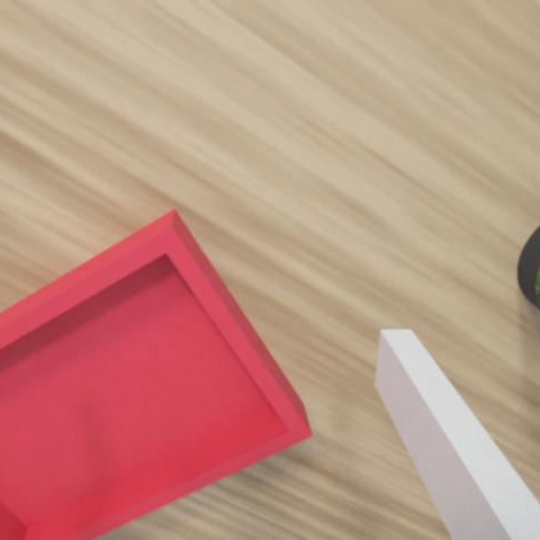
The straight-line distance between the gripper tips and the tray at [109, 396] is 12.9 cm.
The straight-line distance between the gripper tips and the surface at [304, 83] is 12.2 cm.
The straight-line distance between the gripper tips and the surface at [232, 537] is 20.4 cm.
